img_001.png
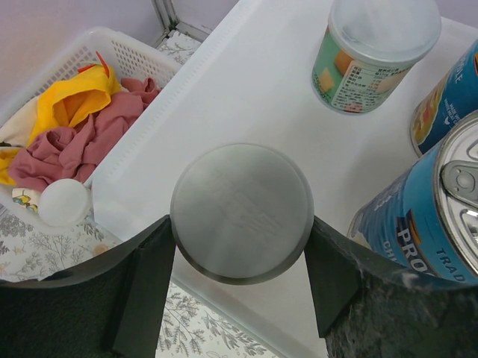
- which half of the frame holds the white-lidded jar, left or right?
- Right.
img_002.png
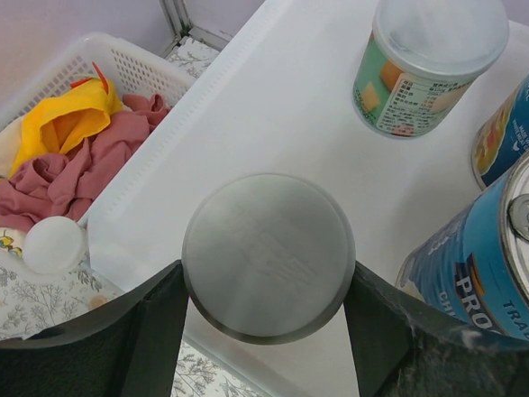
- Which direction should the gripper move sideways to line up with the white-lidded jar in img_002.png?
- Right.
